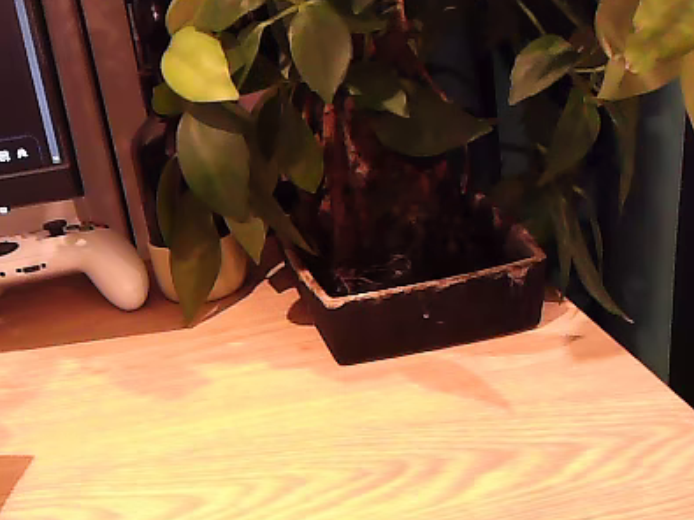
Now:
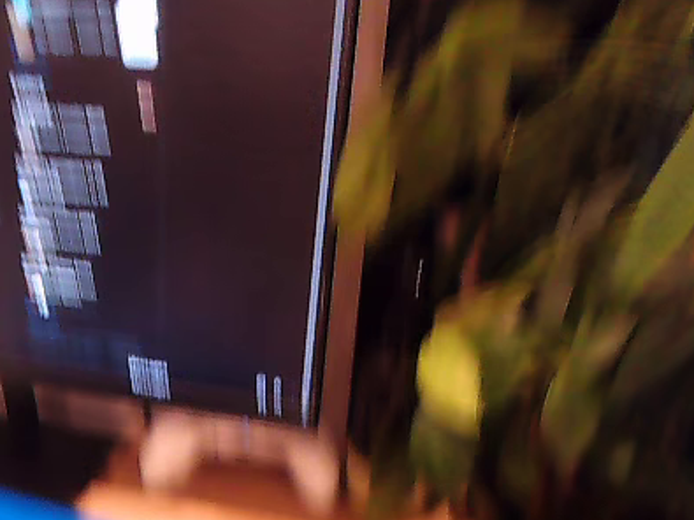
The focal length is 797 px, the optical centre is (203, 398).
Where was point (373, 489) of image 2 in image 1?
[175, 262]
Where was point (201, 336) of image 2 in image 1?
out of view
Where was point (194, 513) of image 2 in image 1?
out of view
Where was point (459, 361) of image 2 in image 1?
[199, 45]
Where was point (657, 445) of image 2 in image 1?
[428, 81]
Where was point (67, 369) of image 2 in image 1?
out of view
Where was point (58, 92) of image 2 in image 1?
out of view
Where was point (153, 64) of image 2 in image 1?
out of view
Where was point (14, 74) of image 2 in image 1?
out of view
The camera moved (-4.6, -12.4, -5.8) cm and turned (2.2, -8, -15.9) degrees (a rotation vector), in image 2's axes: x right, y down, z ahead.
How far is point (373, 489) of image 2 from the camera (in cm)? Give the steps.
Match in image 1: (175, 262)
Lens distortion: small
Corrected for the turn = (175, 262) rotated by (-2.2, 8, 15.9) degrees = (319, 305)
Shift in y = 305 - 489 = -184 px
Pixels from centre = 305 - 398 = -93 px
Depth = (focal length * move down - pixels from centre * move ahead) / shift = (797 * (-12.4) - (-93) * (-5.8)) / (-184) = (-9882.8 - 539.4) / (-184) = -10422.2 / (-184) = 56.6 cm
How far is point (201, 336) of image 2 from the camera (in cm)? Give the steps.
Match in image 1: out of view, so can't triangulate
Depth by eye: about 49.5 cm
